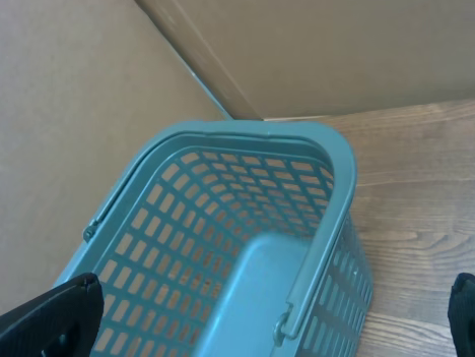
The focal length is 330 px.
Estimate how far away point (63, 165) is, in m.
0.55
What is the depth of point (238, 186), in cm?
47.3
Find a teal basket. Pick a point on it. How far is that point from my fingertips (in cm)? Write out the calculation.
Where the fingertips would meet: at (265, 291), depth ≈ 9.5 cm
Teal basket: at (221, 250), depth ≈ 53.7 cm
Forward = object depth - fingertip depth = 53.7 - 9.5 = 44.2 cm
Right of the fingertips ≈ -7.6 cm
Down from the fingertips ≈ 9.0 cm
Straight-line distance = √(forward² + right² + down²) = √(44.2² + (-7.6)² + 9.0²) = 45.7 cm
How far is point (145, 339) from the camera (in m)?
0.44
